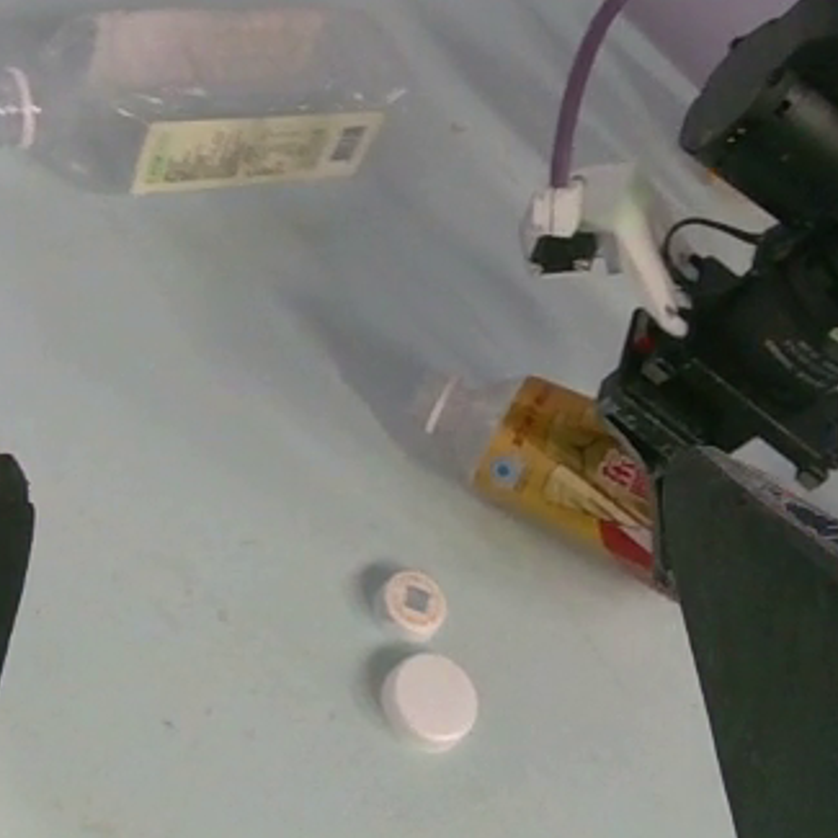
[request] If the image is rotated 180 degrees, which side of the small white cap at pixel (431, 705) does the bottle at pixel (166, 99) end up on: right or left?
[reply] right
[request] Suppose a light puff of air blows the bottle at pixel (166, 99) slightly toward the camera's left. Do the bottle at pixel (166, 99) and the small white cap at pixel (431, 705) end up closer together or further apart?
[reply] further apart
